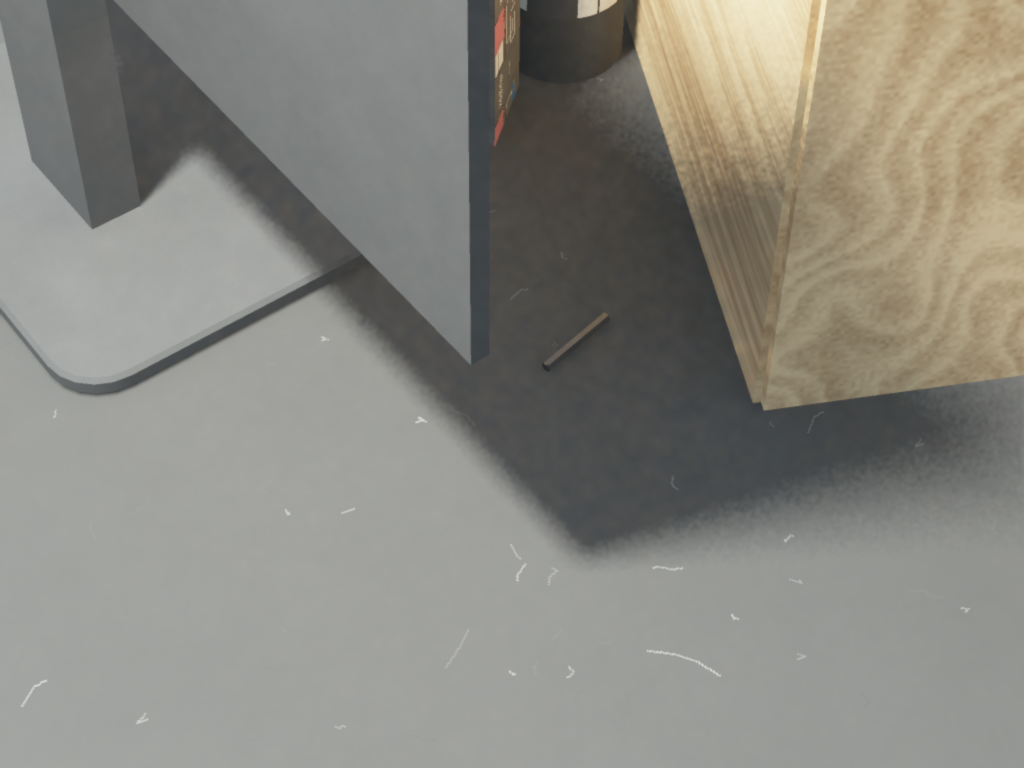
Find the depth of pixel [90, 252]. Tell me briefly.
94 cm.
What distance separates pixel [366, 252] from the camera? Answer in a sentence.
Pixel [366, 252] sits about 77 cm away.
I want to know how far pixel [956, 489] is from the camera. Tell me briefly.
Approximately 87 cm.
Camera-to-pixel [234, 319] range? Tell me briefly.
About 92 cm.
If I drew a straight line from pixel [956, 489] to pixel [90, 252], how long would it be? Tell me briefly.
Best guess: 39 cm.
